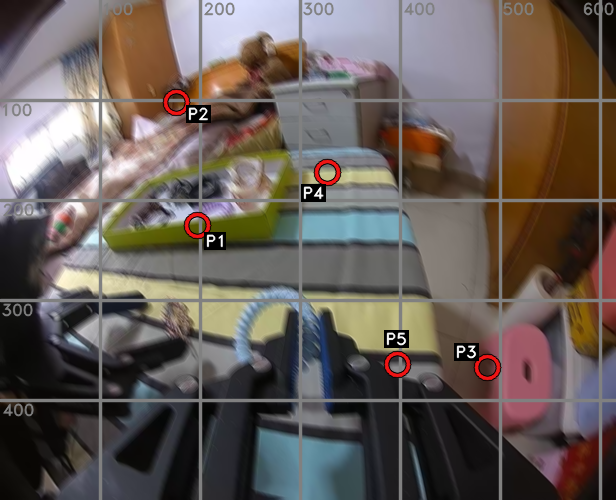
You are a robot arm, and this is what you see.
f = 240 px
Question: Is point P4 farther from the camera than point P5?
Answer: yes

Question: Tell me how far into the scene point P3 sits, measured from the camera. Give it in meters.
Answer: Approximately 0.494 m.

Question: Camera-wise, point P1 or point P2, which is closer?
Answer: Point P1 is nearer the lens.

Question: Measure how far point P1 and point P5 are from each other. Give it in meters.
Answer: roughly 0.215 m

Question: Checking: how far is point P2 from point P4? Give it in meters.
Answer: Best guess: 2.322 m.

